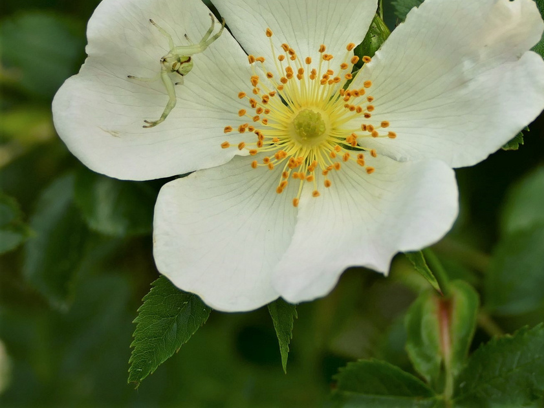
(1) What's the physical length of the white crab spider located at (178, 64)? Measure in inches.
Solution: It comes to about 0.5 inches.
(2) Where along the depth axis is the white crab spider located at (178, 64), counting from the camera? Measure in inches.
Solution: It's roughly 4.1 inches from the lens.
